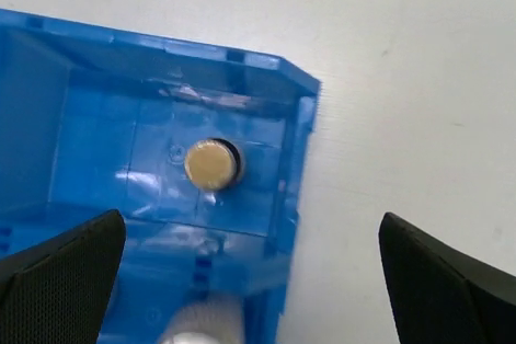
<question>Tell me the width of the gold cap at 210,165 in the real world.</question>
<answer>29 millimeters</answer>
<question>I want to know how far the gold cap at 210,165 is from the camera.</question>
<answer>245 millimeters</answer>
